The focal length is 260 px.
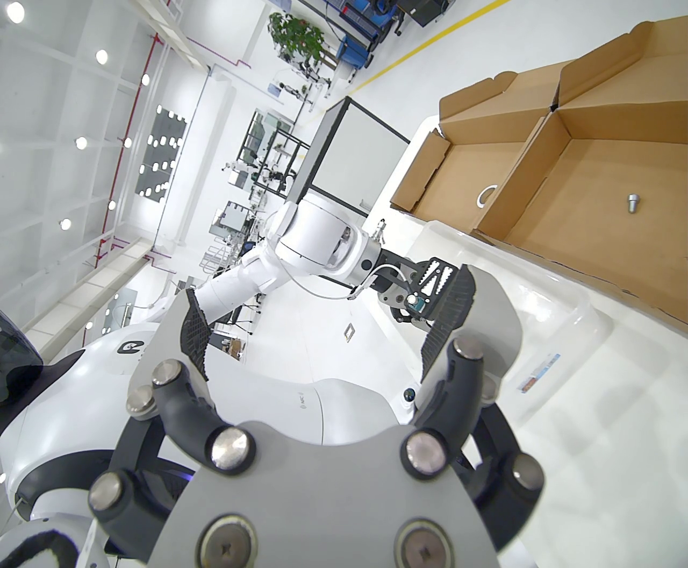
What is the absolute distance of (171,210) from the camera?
558.6 cm

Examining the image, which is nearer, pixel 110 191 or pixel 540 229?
pixel 540 229

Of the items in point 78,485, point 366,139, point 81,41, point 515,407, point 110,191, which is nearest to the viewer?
point 78,485

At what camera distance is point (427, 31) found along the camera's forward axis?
107.76 inches

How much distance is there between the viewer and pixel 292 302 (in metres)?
3.976

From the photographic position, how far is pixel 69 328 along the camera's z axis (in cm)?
433.0

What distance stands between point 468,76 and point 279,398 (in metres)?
2.532

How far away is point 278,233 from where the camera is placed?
356 millimetres

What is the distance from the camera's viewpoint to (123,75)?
4.375 metres

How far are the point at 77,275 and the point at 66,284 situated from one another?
1.024 feet

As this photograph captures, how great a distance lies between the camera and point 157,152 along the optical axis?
5.244 m

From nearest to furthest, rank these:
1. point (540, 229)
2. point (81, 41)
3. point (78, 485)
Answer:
1. point (78, 485)
2. point (540, 229)
3. point (81, 41)

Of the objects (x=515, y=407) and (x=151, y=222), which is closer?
(x=515, y=407)

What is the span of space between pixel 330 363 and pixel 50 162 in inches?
203.16

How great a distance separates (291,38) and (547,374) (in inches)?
173.39

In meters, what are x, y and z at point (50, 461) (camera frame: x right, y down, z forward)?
(-0.300, 0.199, 0.254)

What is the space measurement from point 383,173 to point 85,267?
6712 mm

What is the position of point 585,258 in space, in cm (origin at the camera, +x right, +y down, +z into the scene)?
(34.1, -2.5, 31.4)

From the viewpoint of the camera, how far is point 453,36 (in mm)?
2205

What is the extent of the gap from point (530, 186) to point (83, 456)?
2.324ft

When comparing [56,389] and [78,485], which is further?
[56,389]

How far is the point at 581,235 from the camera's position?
1.078ft

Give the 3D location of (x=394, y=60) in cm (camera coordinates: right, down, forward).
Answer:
(90.6, -297.6, 334.2)
